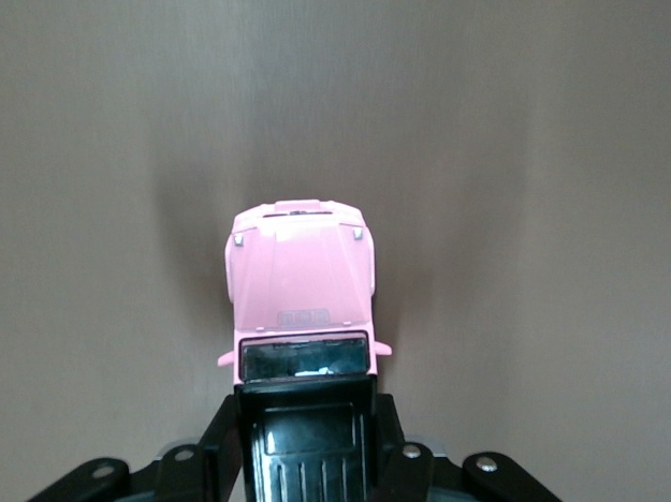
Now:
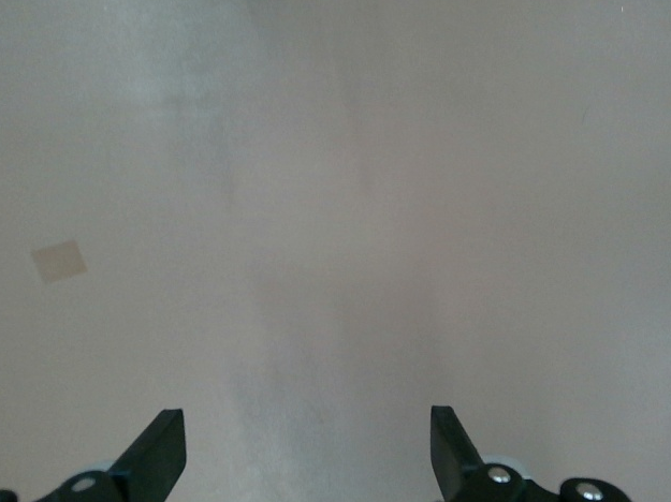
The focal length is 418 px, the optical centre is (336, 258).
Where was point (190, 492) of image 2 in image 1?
out of view
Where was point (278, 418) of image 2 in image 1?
[127, 233]
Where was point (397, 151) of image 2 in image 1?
out of view
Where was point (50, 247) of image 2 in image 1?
out of view
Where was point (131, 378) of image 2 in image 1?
out of view
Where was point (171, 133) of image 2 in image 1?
out of view
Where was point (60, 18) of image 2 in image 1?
out of view
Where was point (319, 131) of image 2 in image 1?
out of view
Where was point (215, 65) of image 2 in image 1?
out of view
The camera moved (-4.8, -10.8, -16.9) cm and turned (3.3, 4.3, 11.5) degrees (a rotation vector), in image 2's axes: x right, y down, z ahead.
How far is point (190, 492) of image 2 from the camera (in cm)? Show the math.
Match in image 1: out of view, so can't triangulate
Estimated depth ~ 32.0 cm
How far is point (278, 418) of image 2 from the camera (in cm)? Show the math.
Match in image 1: (127, 233)
Lens distortion: small
With the camera's turn undone = (127, 233) rotated by (-3.3, -4.3, -11.5) degrees = (88, 304)
Disparity in x = 88 - 278 = -190 px
Pixels from centre = 88 - 336 = -248 px
Depth = (focal length * move right - pixels from centre * move ahead) / disparity = (418 * (-4.8) - (-248) * (-16.9)) / (-190) = (-2006.4 - 4191.2) / (-190) = -6197.6 / (-190) = 32.6 cm
